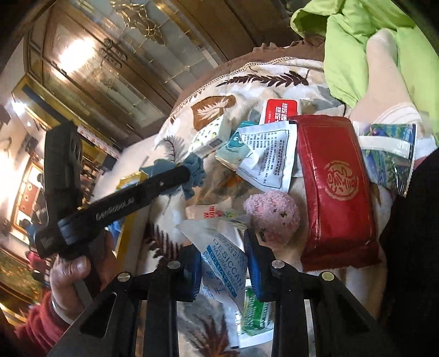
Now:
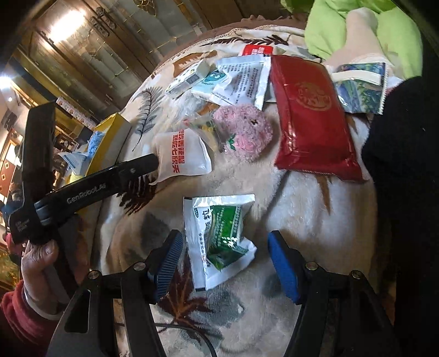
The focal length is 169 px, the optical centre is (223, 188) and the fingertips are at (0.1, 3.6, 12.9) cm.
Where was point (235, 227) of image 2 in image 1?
[264, 313]
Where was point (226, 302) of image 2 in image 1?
[254, 354]
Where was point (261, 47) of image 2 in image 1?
[284, 101]
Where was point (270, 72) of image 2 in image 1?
[297, 143]
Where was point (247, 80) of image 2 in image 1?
[274, 157]
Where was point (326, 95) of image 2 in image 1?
[354, 175]
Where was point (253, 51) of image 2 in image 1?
[277, 111]
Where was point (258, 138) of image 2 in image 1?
[286, 230]
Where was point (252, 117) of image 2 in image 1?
[281, 210]
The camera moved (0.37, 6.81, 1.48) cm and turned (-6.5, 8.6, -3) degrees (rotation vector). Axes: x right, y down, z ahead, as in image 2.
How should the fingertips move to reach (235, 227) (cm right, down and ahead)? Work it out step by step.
Match in image 1: (264, 313)
Lens distortion: too large to triangulate
Depth by eye ≈ 11.1 cm
Right of the camera = (x - centre x) × depth / focal length = (235 - 223) × 11.1 / 169 = 0.8 cm
Down from the camera = (y - centre y) × depth / focal length = (227 - 188) × 11.1 / 169 = 2.6 cm
Offset = (right, down, depth) - fingertips = (0.8, 2.6, 11.1) - (0.1, 3.6, 12.9) = (0.7, -1.0, -1.8) cm
Between the fingers? maybe
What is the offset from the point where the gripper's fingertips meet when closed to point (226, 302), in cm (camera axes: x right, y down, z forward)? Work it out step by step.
Match in image 1: (254, 354)
Lens distortion: too large to triangulate
Depth by eye ≈ 11.5 cm
Right of the camera ≈ 0.2 cm
Down from the camera ≈ 9.2 cm
Offset = (right, down, depth) - fingertips = (0.2, 9.2, 11.5) - (0.1, 3.6, 12.9) = (0.1, 5.6, -1.4) cm
Between the fingers? no
